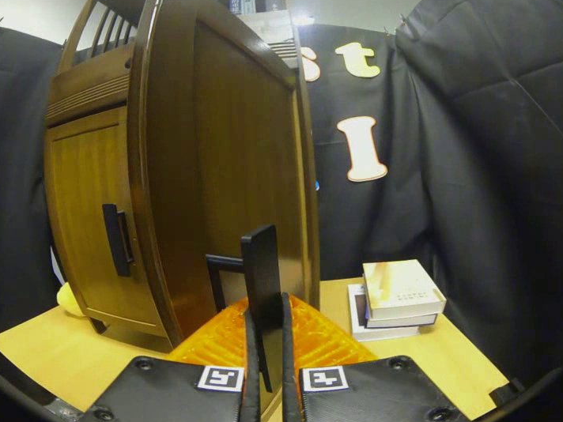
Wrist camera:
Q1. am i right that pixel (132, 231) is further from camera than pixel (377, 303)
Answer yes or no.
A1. No.

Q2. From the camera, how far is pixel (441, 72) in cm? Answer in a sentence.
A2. In camera coordinates, pixel (441, 72) has a depth of 72.7 centimetres.

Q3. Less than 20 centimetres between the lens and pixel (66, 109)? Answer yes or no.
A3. No.

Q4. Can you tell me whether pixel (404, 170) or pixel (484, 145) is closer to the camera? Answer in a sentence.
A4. Comparing pixel (404, 170) with pixel (484, 145), the nearer to the camera is pixel (484, 145).

